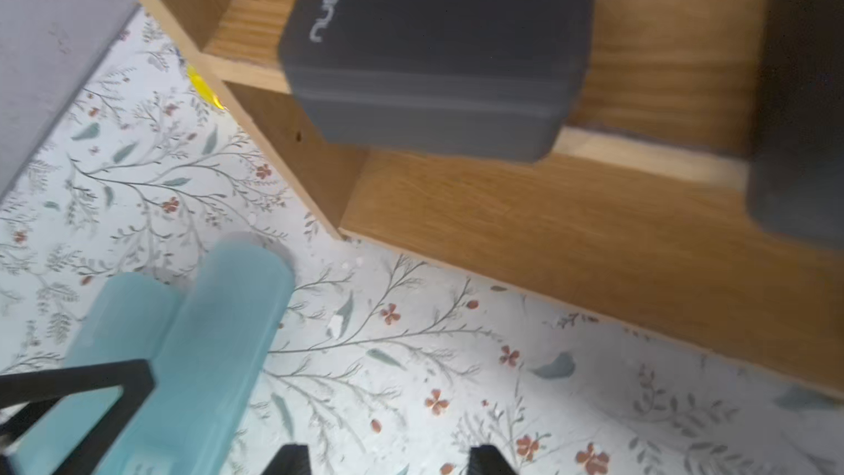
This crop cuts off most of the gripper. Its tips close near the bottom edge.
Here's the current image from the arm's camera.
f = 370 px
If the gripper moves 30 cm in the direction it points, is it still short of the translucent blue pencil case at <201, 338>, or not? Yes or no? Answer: no
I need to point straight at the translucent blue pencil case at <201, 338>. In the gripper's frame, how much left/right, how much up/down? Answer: left: 14.2 cm, then down: 8.8 cm
